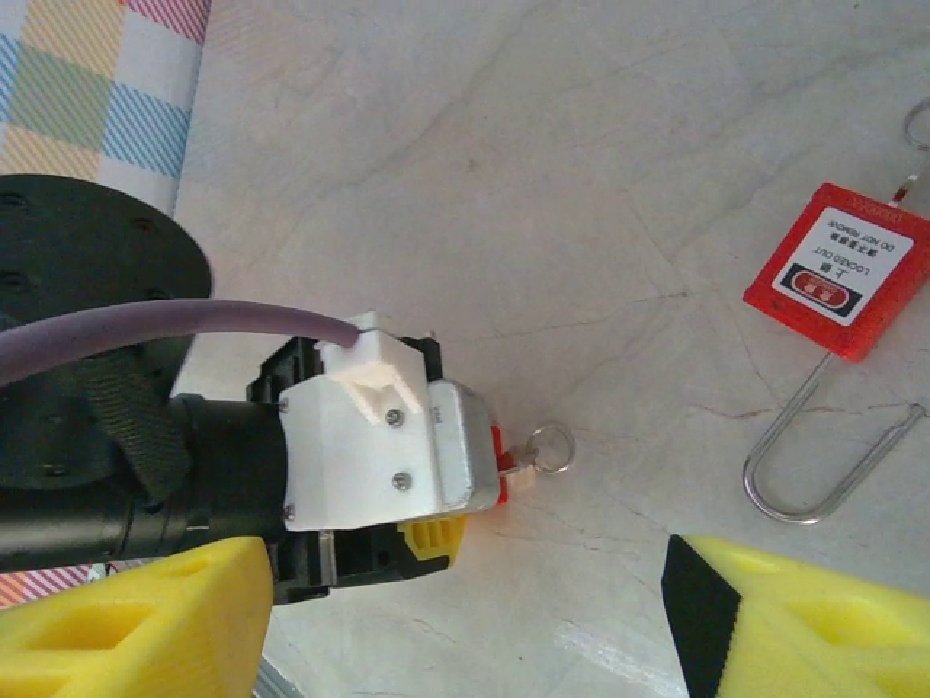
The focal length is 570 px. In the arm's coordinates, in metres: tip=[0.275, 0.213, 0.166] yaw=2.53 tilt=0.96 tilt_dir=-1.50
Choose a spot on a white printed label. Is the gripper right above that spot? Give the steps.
White printed label: pixel (847, 255)
Going straight down, the gripper lands at: (756, 518)
Gap right in the picture ≈ 0.044 m
Gap up in the picture ≈ 0.081 m
Picture right, in the arm's axes = (cos(yaw), sin(yaw)) = (cos(2.53), sin(2.53)) = (-0.819, 0.574)
Picture up, in the arm's axes = (-sin(yaw), cos(yaw)) = (-0.574, -0.819)
Move = gap right × picture right + gap up × picture up = 0.044 × (-0.819, 0.574) + 0.081 × (-0.574, -0.819) = (-0.083, -0.041) m
New position = tip + move = (0.275, 0.213) + (-0.083, -0.041) = (0.192, 0.172) m
Distance to move = √((-0.083)² + (-0.041)²) = 0.093 m
Lined up (within 0.02 m)? 0.093 ≥ 0.02, so no
